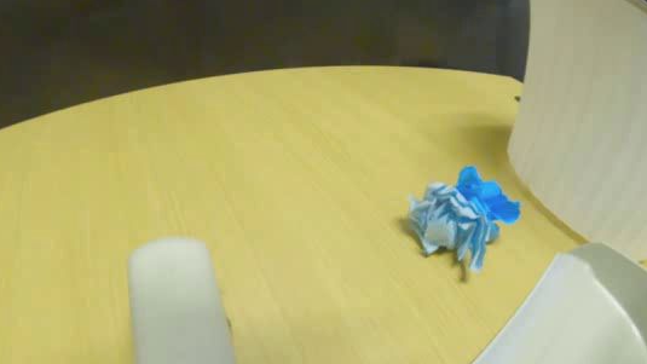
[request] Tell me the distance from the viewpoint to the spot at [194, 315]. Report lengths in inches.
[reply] About 4.8 inches.
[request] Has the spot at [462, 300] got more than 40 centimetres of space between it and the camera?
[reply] no
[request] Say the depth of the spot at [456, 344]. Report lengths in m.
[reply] Roughly 0.195 metres from the viewpoint.
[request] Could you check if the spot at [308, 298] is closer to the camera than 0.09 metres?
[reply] no
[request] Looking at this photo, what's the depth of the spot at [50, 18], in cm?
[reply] Maybe 32.5 centimetres.
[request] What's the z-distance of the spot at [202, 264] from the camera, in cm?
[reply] Roughly 14.5 centimetres from the viewpoint.
